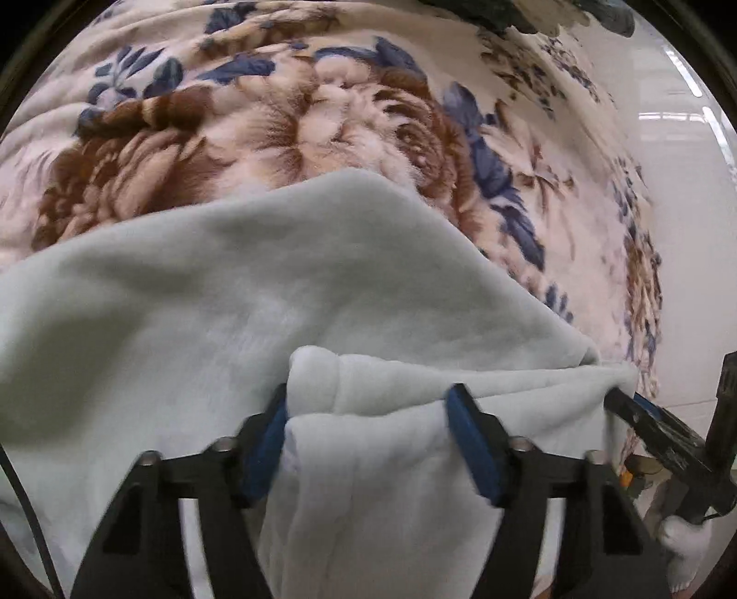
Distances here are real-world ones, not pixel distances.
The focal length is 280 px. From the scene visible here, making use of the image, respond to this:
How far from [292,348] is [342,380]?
0.089ft

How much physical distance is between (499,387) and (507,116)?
25.6 cm

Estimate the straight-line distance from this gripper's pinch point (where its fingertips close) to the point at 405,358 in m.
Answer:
0.03

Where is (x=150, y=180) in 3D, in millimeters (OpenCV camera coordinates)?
(-125, -76, 110)

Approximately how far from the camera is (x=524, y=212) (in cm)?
20.2

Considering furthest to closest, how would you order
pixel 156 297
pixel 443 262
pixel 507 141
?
pixel 507 141 → pixel 443 262 → pixel 156 297

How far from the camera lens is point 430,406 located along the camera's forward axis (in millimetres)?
125

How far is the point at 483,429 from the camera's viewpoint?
0.283 feet

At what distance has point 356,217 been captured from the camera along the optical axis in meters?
0.12

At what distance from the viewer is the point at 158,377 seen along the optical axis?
0.11 m

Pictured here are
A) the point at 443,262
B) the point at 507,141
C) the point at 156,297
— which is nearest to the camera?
the point at 156,297

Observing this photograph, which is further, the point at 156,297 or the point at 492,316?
the point at 492,316

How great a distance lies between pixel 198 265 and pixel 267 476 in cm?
9.1

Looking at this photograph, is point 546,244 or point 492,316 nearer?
point 492,316

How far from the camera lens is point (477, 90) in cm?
19.4

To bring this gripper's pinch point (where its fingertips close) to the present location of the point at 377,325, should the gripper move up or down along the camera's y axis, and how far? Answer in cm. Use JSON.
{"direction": "up", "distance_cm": 2.9}

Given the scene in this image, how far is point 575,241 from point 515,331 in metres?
0.16

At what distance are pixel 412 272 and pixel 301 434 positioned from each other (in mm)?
90

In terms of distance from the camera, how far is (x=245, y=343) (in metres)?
0.12

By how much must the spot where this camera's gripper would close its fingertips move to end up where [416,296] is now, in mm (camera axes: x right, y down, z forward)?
(24, -44, 10)

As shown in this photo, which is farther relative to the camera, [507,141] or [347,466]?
[507,141]

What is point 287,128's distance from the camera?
0.449ft

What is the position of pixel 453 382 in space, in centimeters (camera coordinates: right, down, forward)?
(4.2, 3.4, 13.4)

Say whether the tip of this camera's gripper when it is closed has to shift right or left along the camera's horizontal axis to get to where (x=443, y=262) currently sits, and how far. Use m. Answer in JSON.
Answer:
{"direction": "right", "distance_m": 0.037}

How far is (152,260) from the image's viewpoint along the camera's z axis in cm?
9.5

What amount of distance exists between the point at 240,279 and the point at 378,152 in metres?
0.12

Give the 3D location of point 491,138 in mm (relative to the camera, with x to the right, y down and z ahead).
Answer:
(108, -155, 197)
